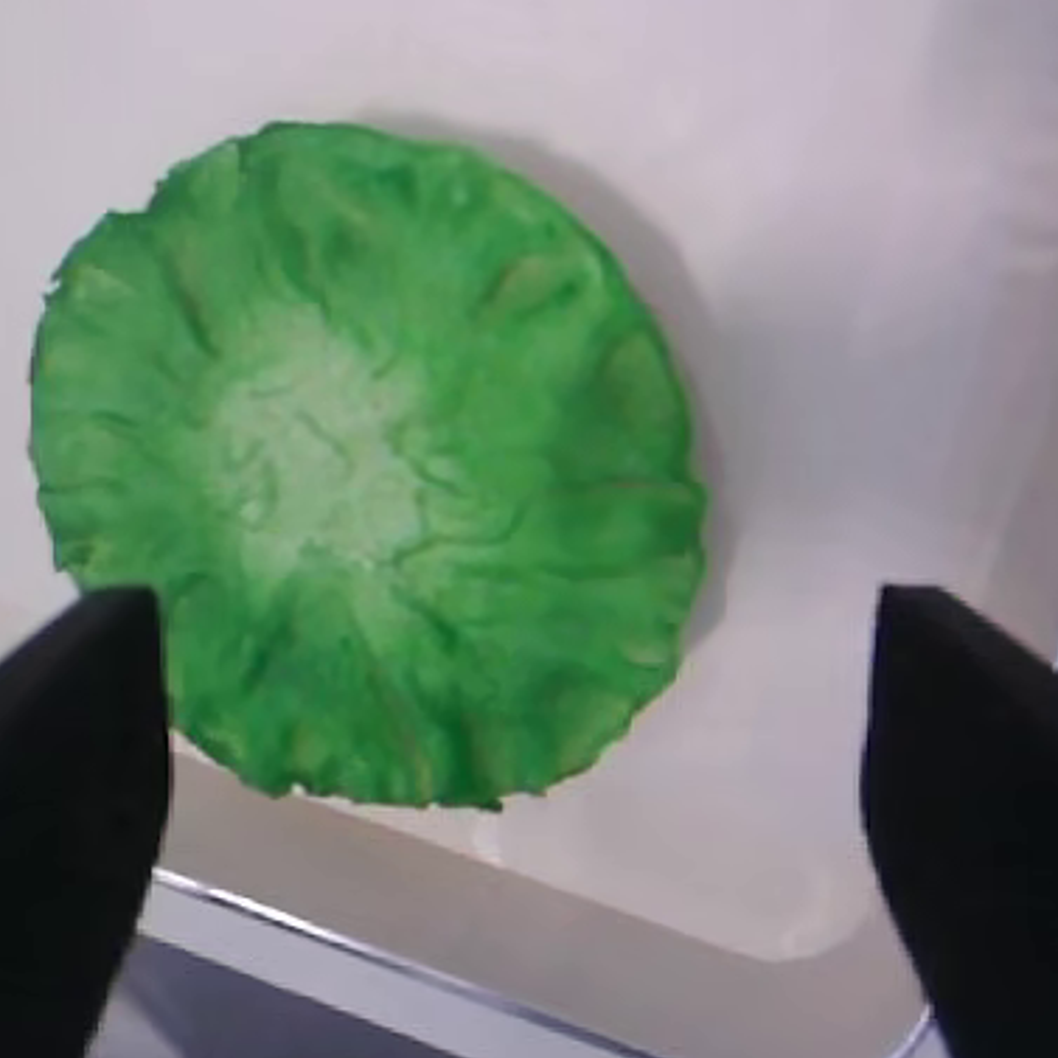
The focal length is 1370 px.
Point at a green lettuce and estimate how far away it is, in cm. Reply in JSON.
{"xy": [357, 402], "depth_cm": 22.4}
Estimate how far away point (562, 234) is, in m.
0.212
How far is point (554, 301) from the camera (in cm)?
21.4
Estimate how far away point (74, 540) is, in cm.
24.1
